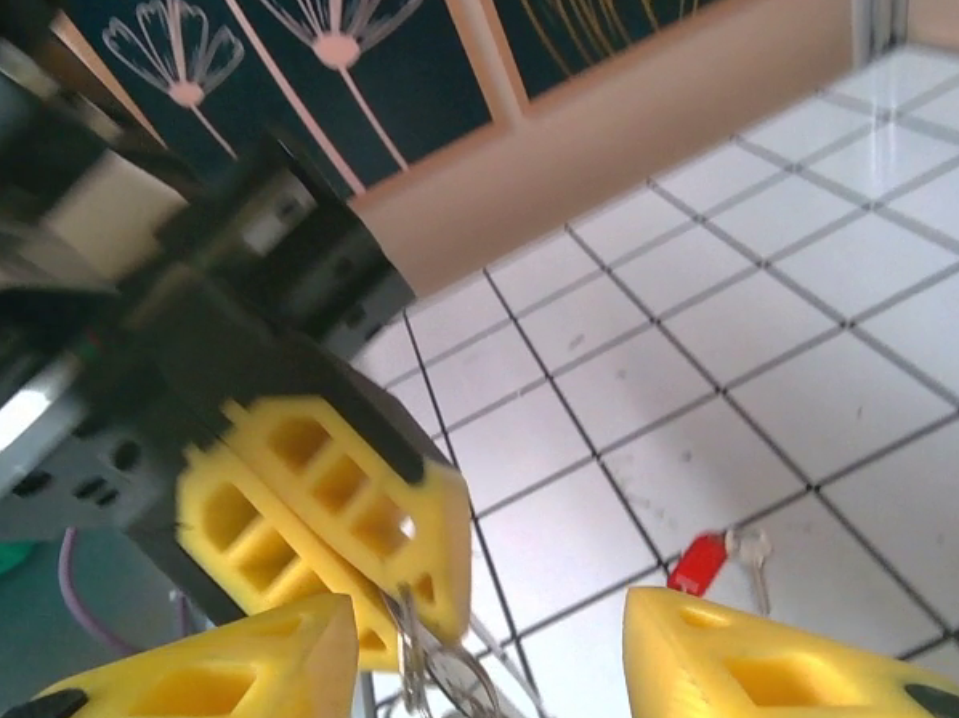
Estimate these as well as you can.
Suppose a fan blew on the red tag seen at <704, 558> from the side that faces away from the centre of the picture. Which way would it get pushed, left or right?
left
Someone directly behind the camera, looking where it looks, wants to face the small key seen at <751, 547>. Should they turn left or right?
right
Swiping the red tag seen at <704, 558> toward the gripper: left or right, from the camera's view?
left
